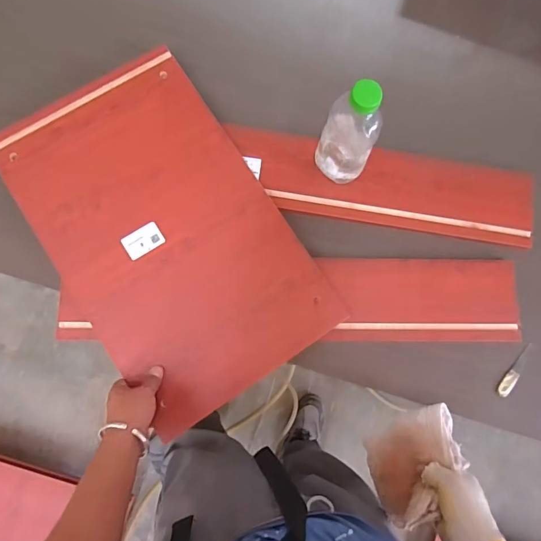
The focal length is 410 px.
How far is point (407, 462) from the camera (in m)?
0.558
